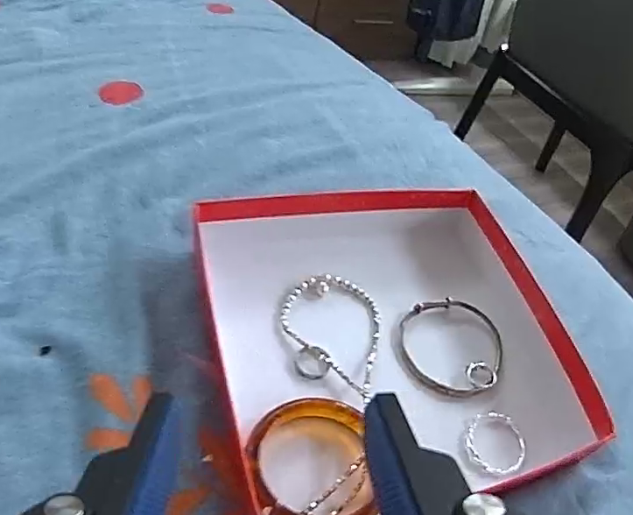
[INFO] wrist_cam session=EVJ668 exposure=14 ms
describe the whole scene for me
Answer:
An open box with red edges and a white inside sits on a blue patterned cloth, holding a few pieces of jewelry, including an amber-colored ring-shaped piece and some silver ones. Two dark gripper fingers reach in from the bottom of the frame. A dark chair stands on the floor in the background.
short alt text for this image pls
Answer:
Gripper fingers near an open red-edged box of jewelry on a blue cloth.
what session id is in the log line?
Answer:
EVJ668
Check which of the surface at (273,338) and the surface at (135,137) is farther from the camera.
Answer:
The surface at (135,137)
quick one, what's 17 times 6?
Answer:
17 times 6 is 102.
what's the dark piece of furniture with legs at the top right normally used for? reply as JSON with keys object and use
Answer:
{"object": "chair", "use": "sitting on"}
